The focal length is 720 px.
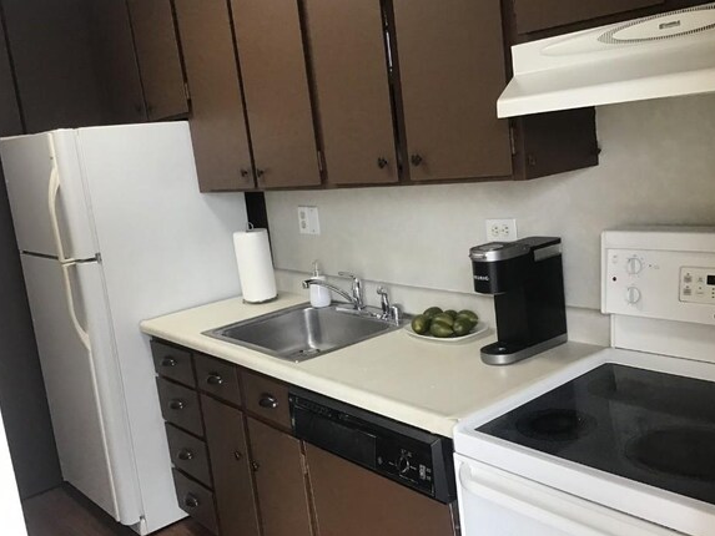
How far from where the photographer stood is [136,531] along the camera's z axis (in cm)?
301

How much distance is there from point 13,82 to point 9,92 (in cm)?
5

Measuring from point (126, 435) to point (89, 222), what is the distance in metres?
0.86

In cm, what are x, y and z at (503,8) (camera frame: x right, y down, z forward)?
(32, -58, 162)

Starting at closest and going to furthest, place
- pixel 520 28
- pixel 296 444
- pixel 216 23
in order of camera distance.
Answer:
pixel 520 28 → pixel 296 444 → pixel 216 23

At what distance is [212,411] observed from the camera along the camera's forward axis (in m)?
2.54

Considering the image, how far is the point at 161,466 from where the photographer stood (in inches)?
116

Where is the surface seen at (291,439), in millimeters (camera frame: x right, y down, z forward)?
(-195, 505, 2109)

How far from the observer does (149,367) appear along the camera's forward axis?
2876 mm

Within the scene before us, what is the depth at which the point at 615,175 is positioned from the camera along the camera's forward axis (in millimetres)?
1797

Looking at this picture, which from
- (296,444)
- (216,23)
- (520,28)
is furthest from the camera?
(216,23)

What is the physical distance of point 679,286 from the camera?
165cm

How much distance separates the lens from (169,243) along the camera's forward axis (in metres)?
2.92

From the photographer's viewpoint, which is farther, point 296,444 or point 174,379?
point 174,379

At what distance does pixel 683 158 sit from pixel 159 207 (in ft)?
6.44

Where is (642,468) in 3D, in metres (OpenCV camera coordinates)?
(0.51, 0.36, 1.30)

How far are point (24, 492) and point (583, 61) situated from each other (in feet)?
10.7

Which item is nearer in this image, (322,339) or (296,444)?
(296,444)

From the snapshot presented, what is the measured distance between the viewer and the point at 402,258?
8.12ft

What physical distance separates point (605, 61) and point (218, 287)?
6.67 ft

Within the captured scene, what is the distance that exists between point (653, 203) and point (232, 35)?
1.49 metres

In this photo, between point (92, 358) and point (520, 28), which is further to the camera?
point (92, 358)

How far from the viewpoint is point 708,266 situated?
5.20ft
